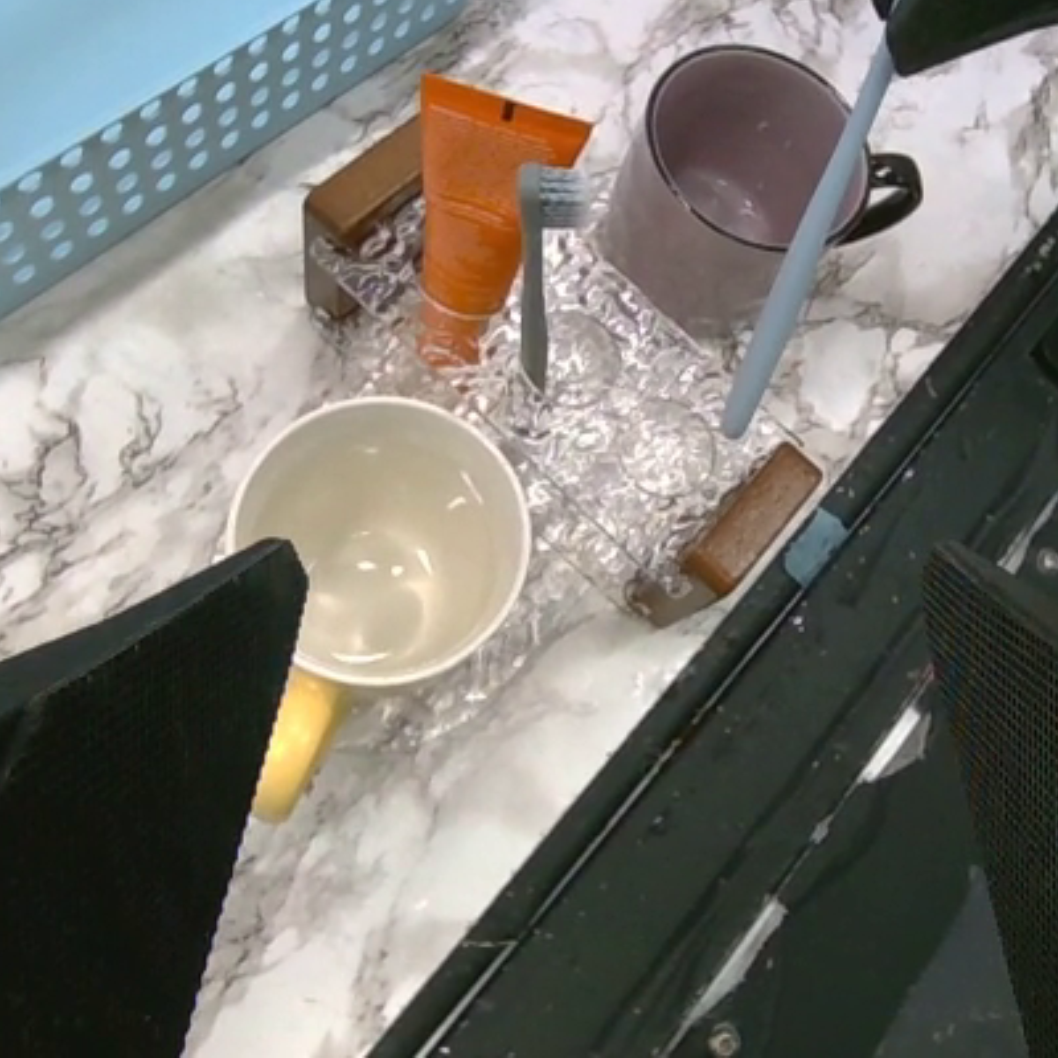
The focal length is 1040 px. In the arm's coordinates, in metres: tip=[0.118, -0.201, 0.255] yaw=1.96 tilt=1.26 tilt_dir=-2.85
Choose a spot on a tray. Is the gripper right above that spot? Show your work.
Tray: at (599, 464)
Going straight down, the gripper lands at: (442, 732)
Gap right in the picture ≈ 0.054 m
Gap up in the picture ≈ 0.105 m
Picture right, in the arm's axes = (cos(yaw), sin(yaw)) = (cos(1.96), sin(1.96)) = (-0.379, 0.925)
Picture up, in the arm's axes = (-sin(yaw), cos(yaw)) = (-0.925, -0.379)
Move = gap right × picture right + gap up × picture up = 0.054 × (-0.379, 0.925) + 0.105 × (-0.925, -0.379) = (-0.118, 0.010) m
New position = tip + move = (0.118, -0.201) + (-0.118, 0.010) = (0.000, -0.191) m
Length of the move = √((-0.118)² + 0.010²) = 0.118 m
Lined up (within 0.02 m)? 0.118 ≥ 0.02, so no
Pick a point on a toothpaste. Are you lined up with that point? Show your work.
Toothpaste: at (477, 215)
Going straight down, the gripper lands at: (442, 732)
Gap right in the picture ≈ -0.012 m, after correcting for the viewing angle (in raw pixels, the point is right of the landing spot)
Gap up in the picture ≈ 0.137 m
Picture right, in the arm's axes = (cos(yaw), sin(yaw)) = (cos(1.96), sin(1.96)) = (-0.379, 0.925)
Picture up, in the arm's axes = (-sin(yaw), cos(yaw)) = (-0.925, -0.379)
Move = gap right × picture right + gap up × picture up = -0.012 × (-0.379, 0.925) + 0.137 × (-0.925, -0.379) = (-0.122, -0.063) m
New position = tip + move = (0.118, -0.201) + (-0.122, -0.063) = (-0.004, -0.264) m
Length of the move = √((-0.122)² + (-0.063)²) = 0.137 m
Lined up (within 0.02 m)? 0.137 ≥ 0.02, so no
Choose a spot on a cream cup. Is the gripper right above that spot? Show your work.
Cream cup: at (379, 543)
Going straight down, the gripper lands at: (442, 732)
Gap right in the picture ≈ -0.028 m
Gap up in the picture ≈ 0.063 m
Picture right, in the arm's axes = (cos(yaw), sin(yaw)) = (cos(1.96), sin(1.96)) = (-0.379, 0.925)
Picture up, in the arm's axes = (-sin(yaw), cos(yaw)) = (-0.925, -0.379)
Move = gap right × picture right + gap up × picture up = -0.028 × (-0.379, 0.925) + 0.063 × (-0.925, -0.379) = (-0.048, -0.050) m
New position = tip + move = (0.118, -0.201) + (-0.048, -0.050) = (0.070, -0.251) m
Length of the move = √((-0.048)² + (-0.050)²) = 0.069 m
Lined up (within 0.02 m)? 0.069 ≥ 0.02, so no
